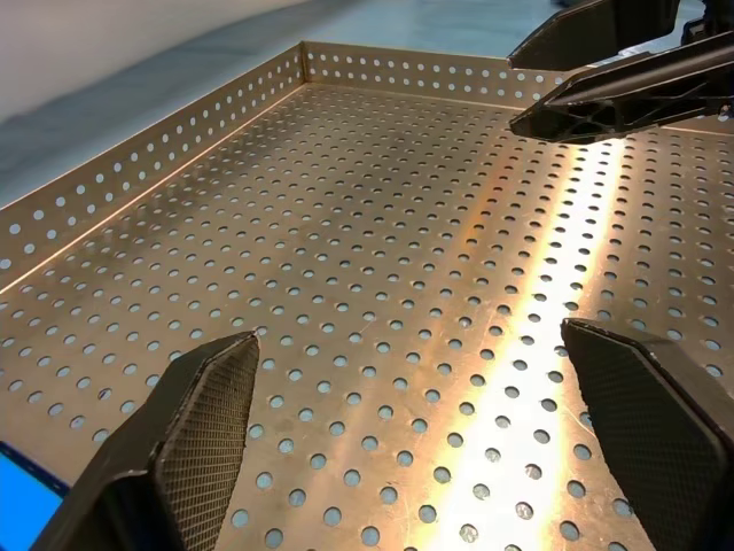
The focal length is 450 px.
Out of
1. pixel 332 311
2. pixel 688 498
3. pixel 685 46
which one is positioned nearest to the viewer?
pixel 688 498

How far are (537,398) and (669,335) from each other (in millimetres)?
77

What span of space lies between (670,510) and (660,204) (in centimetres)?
27.3

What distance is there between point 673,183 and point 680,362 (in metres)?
0.290

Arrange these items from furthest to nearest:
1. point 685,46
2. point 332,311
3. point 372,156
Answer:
point 372,156, point 332,311, point 685,46

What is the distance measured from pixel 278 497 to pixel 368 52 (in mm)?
418

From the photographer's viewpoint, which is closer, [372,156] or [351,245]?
[351,245]

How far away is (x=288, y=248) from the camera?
0.926ft

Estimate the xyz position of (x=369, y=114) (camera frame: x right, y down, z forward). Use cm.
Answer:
(0.2, -15.3, 41.7)

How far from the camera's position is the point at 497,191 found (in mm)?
313

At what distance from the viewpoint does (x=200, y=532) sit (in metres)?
0.070

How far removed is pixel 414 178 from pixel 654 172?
0.554ft

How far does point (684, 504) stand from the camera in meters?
0.065

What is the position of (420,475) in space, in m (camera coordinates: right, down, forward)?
(0.021, 0.077, 0.176)

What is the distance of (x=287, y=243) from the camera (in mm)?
285

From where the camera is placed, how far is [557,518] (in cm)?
16.2

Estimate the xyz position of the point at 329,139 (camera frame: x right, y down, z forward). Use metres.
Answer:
(-0.032, -0.119, 0.384)

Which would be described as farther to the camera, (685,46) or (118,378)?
(118,378)

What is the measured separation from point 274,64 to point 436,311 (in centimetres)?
33.0

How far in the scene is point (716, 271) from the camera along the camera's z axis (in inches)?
9.52

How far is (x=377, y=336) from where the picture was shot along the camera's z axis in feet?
0.745

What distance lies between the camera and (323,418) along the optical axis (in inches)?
7.73

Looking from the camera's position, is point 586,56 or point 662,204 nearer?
point 586,56
